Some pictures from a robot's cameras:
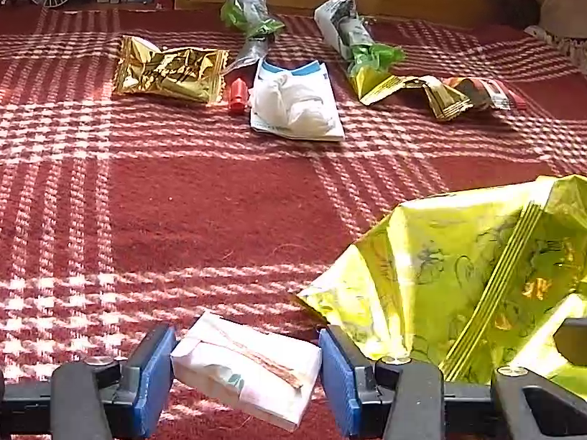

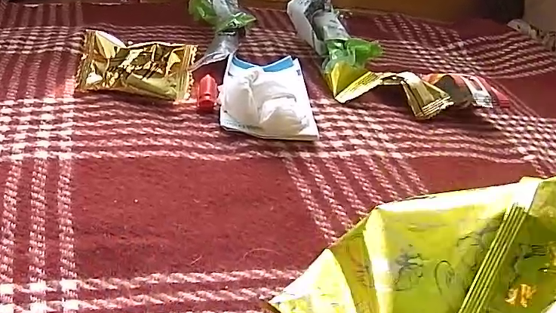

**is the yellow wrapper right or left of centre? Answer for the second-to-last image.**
left

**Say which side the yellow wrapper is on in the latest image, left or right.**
left

